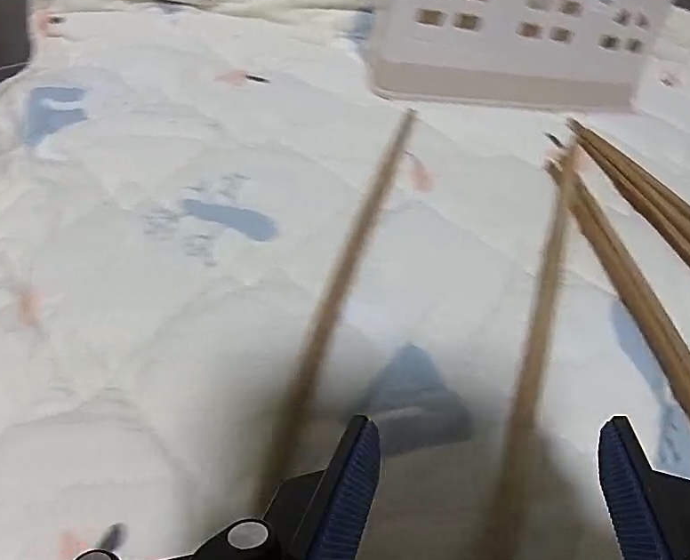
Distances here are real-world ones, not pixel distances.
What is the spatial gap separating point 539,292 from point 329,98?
0.175m

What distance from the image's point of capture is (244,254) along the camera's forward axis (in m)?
0.216

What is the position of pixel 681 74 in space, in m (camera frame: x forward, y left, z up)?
(0.407, -0.297, 0.196)

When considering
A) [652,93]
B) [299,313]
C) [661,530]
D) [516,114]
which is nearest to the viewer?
[661,530]

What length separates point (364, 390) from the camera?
0.175 metres

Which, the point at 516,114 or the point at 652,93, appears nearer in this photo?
the point at 516,114

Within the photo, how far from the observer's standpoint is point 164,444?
0.516 ft

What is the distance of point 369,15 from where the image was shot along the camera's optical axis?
1.214ft

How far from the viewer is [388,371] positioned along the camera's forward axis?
18.1cm

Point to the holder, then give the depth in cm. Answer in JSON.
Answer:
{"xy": [522, 11], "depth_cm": 28.0}

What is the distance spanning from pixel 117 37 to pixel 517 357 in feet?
1.094

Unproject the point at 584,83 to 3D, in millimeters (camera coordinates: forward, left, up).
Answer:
(320, -152, 133)

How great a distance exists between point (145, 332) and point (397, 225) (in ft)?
0.374

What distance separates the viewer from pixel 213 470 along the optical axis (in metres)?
0.152

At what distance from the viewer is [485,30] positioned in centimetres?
28.9

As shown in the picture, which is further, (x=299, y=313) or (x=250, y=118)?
(x=250, y=118)

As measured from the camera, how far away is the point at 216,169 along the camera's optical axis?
10.05 inches

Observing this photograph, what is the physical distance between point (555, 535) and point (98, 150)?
0.267 m
